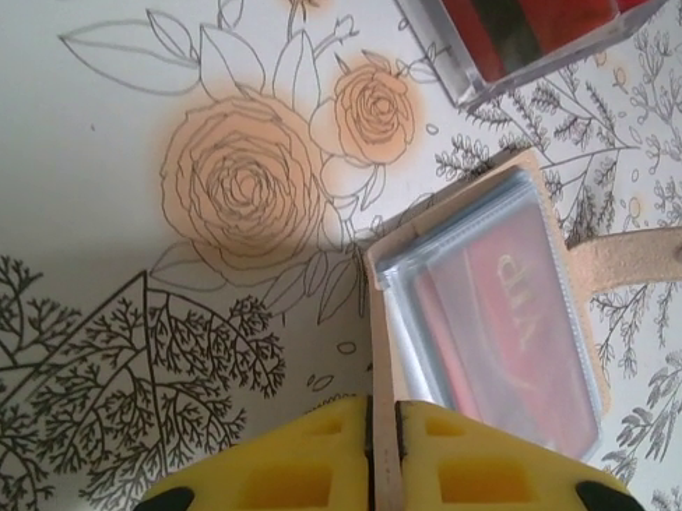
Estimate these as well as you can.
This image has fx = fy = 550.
[request] Distance to the spot at pixel (622,158) exceeds distance to the spot at pixel (410,157) by how much?
[reply] 6.6 cm
[request] The spot at pixel (596,412) is how far from the spot at pixel (16,309)?
[reply] 17.0 cm
[request] Between the spot at pixel (281,63) and the spot at pixel (132,232), how far is it?
[reply] 5.1 cm
[request] What's the range from the camera to the spot at pixel (281,63)?
[reply] 12.6 cm
